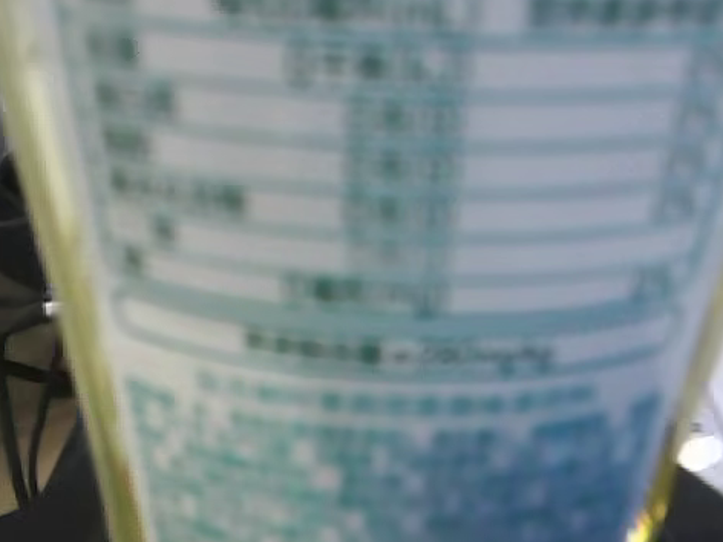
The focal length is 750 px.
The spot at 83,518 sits 3.1in from the camera.
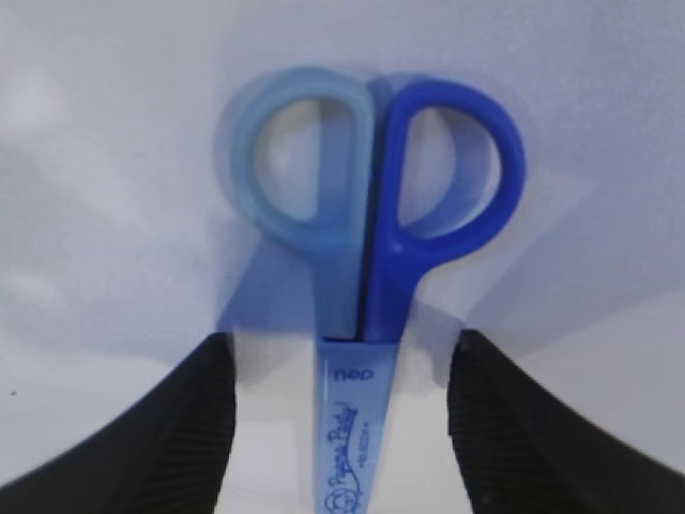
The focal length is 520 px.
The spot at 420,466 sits 5.6in from the camera.
